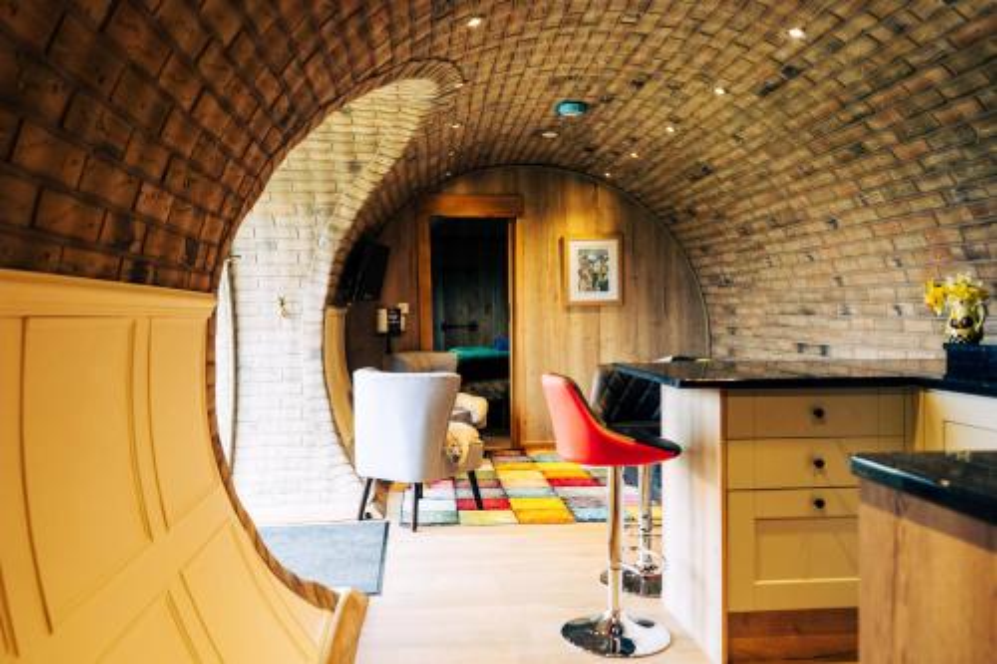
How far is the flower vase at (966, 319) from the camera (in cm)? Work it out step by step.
Endpoints: (965, 301), (965, 343)
Physical span ≈ 16.2 cm
Apparent span = 343 - 301 = 42 px
Focal length ≈ 780 px
Depth = focal length * physical span / apparent span = 780 * 16.2 / 42 = 300.9 cm
